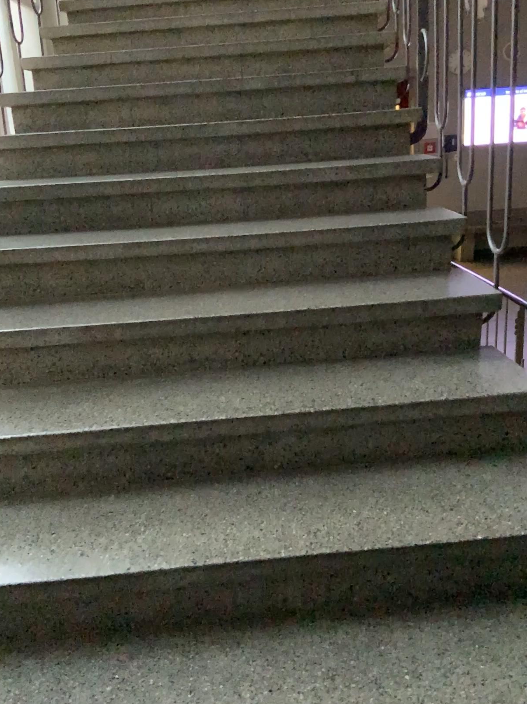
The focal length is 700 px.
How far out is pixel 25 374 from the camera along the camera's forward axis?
5.95 feet

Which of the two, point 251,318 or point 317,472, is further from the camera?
point 251,318

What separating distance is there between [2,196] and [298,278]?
1.03 m

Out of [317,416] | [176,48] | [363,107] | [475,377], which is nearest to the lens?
[317,416]

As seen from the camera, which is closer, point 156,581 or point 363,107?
point 156,581

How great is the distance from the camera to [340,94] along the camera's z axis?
8.87 ft

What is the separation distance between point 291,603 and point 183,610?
0.21 meters

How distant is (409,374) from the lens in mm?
1719

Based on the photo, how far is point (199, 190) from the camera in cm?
233

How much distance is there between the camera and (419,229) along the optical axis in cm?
208

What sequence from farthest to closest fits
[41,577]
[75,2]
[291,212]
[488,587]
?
[75,2] > [291,212] > [488,587] > [41,577]

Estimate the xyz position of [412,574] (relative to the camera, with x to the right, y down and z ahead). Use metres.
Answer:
(0.29, 0.43, 1.36)

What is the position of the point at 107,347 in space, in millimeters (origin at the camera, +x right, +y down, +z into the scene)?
(-404, -12, 1803)

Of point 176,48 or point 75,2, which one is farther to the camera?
point 75,2

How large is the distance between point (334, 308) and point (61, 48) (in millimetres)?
2220

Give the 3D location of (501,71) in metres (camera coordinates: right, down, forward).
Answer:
(0.59, -0.69, 1.69)

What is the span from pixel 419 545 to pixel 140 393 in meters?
0.76

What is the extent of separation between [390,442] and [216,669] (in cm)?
63

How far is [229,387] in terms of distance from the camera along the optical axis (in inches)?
67.2

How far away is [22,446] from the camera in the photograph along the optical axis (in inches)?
60.8

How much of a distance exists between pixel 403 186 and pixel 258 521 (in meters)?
1.36

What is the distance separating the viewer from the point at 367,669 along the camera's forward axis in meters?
1.22

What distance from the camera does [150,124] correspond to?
8.75 ft
